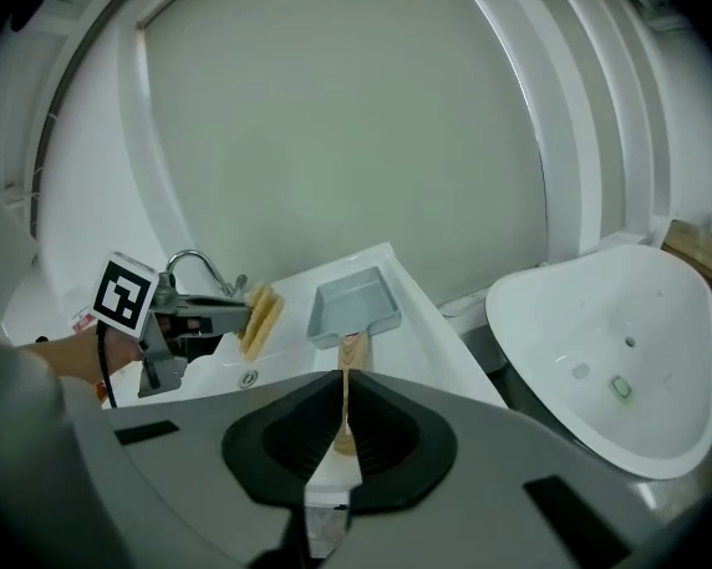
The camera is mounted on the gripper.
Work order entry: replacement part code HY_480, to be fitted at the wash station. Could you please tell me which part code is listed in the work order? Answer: HY_480
Is point <313, 156> less than 100 cm away from where the picture was taken? Answer: Yes
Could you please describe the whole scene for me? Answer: A wide-angle view looks past dark gripper fingers toward a white sink containing a grey square pan with a wooden handle. On the left, a person's hand works a second gripper with a black-and-white marker on it, which holds a yellow sponge near a curved metal faucet. A separate white basin stands on the right, and a large pale greenish-grey panel fills the background.
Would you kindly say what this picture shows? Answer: A gripper's-eye view shows a grey square pan with a wooden handle in a white sink, while another hand-held gripper holds a yellow sponge beside it.
Can you tell if point <466, 224> is closer to the camera than the point at <352, 351>? Answer: No
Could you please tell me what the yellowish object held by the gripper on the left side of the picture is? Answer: A sponge
